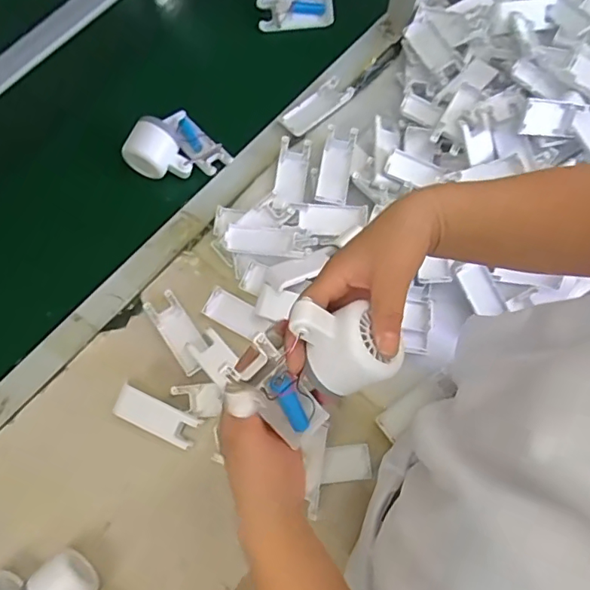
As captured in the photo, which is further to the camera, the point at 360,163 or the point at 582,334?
the point at 360,163

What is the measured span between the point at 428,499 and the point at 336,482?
10.67 inches

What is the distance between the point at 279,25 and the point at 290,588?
0.719 meters

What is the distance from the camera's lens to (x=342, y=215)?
0.629 m

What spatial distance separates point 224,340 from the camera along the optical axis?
0.590 metres

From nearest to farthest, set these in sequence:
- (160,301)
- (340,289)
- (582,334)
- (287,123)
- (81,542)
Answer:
(582,334) < (340,289) < (81,542) < (160,301) < (287,123)

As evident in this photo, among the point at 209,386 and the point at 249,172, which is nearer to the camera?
the point at 209,386

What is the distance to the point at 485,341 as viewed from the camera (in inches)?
15.58

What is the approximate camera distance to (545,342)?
32.6 cm

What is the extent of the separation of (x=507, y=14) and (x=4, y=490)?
85.9cm

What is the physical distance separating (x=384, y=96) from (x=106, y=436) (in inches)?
22.35

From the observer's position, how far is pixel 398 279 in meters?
0.342

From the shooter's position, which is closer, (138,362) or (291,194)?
(138,362)

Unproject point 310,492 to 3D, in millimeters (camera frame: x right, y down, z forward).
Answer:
(16, 219, 533)

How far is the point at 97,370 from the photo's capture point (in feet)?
1.911

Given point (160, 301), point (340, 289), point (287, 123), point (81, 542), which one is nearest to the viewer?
point (340, 289)

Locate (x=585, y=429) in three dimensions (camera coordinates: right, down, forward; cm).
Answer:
(14.2, 6.7, 24.4)

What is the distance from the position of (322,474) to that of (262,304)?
206 millimetres

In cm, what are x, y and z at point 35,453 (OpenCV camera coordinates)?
(-29.7, 18.3, 54.5)

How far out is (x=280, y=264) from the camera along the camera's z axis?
60.4 centimetres

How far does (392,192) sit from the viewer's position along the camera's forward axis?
2.093ft

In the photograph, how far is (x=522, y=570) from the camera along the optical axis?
8.15 inches

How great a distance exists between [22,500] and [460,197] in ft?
1.774
